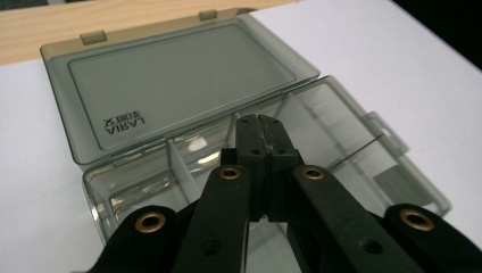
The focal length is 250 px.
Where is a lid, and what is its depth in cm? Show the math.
Location: (139, 87)
Edge pixels: (59, 108), (281, 41)
Apparent span = sqrt((281 - 59)**2 + (108 - 41)**2) = 232 px
Physical span ~ 20.4 cm
Depth = focal length * physical span / apparent span = 250 * 20.4 / 232 = 22.0 cm
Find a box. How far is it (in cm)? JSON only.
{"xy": [158, 83], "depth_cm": 21.0}
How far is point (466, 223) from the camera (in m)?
0.213
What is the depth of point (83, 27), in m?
0.252
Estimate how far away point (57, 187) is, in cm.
15.9
